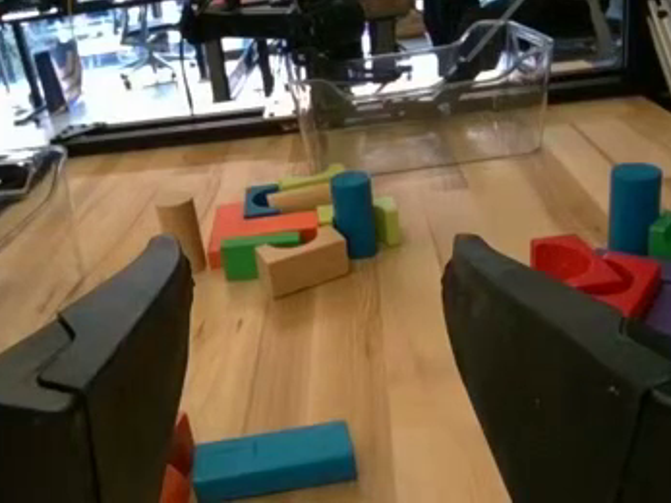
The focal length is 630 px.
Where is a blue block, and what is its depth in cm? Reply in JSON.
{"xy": [300, 457], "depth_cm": 27.5}
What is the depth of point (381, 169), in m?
0.553
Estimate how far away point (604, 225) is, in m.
0.403
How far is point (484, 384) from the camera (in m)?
0.089
